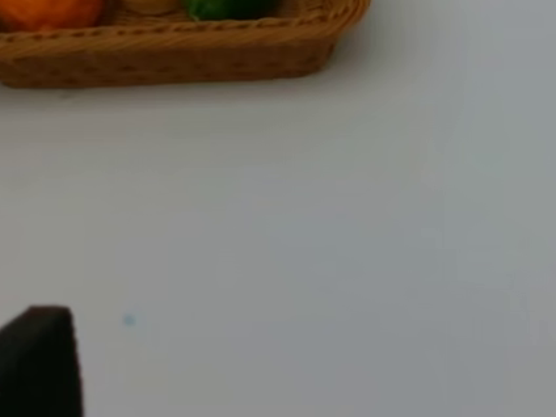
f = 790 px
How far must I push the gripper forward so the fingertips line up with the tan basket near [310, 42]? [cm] ~38.5 cm
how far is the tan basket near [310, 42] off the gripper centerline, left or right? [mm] left: 18 mm
